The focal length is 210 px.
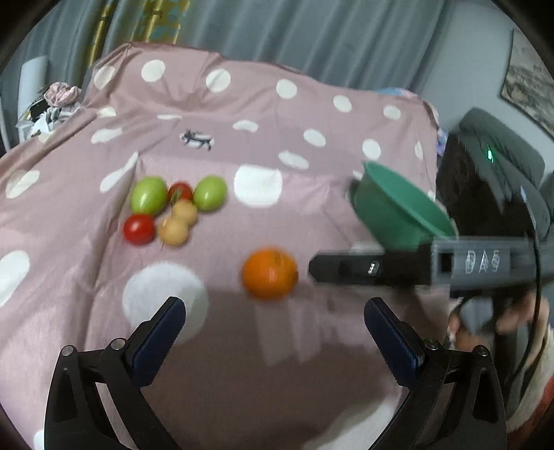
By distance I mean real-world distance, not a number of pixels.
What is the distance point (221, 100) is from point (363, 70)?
96.5cm

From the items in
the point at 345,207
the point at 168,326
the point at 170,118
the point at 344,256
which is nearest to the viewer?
the point at 168,326

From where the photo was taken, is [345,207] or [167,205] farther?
[345,207]

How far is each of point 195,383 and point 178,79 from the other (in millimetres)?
618

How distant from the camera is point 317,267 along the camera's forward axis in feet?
0.386

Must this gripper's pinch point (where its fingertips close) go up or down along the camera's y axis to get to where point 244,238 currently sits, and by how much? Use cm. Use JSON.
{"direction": "up", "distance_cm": 3.2}

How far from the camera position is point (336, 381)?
129mm

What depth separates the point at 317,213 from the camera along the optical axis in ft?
0.932

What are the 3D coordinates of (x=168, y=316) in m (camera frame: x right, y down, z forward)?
(-0.049, 0.037, 0.085)

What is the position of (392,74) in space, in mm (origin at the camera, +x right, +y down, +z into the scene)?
(738, -1021, 902)

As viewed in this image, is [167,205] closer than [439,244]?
No

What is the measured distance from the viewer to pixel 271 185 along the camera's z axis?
0.925 ft

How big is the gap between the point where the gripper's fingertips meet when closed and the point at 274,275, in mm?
20

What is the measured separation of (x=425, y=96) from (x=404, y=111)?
899 mm

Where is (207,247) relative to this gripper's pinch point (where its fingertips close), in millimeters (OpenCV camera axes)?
(-63, -24, 60)

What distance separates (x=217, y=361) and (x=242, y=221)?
0.152 m

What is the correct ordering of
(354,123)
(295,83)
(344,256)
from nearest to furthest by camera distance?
1. (344,256)
2. (295,83)
3. (354,123)

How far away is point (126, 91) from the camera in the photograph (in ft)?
1.176

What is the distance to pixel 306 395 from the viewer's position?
116 mm

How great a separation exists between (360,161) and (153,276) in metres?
0.621

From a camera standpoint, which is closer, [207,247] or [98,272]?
[98,272]

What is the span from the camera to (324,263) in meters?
0.116

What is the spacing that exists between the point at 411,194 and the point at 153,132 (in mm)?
526

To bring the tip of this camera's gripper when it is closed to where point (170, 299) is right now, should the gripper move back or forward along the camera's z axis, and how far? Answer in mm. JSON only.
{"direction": "back", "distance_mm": 35}

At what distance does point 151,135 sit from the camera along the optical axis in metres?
0.308

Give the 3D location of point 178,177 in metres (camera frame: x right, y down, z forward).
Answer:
(-0.117, -0.071, 0.231)

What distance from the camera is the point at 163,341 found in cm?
7.6
